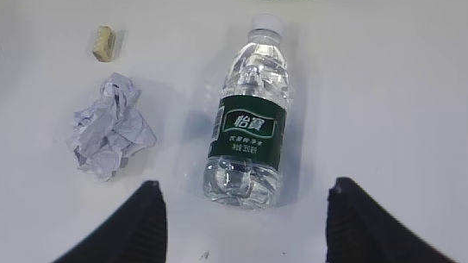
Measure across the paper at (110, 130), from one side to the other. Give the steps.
Actual size ≈ 5.8 cm
Opposite edges: (91, 105), (131, 156)
Size in the image = √((131 - 91)² + (156 - 105)²) = 65 px
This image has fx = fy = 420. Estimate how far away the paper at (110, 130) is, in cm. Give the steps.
Distance from the camera = focal length · actual size / size in the image = 420 · 5.8 / 65 = 37.5 cm
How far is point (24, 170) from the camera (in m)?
0.420
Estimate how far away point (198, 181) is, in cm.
38.7
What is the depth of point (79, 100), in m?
0.444
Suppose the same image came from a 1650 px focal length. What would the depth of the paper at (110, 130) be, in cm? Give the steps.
Distance from the camera = focal length · actual size / size in the image = 1650 · 5.8 / 65 = 147.2 cm
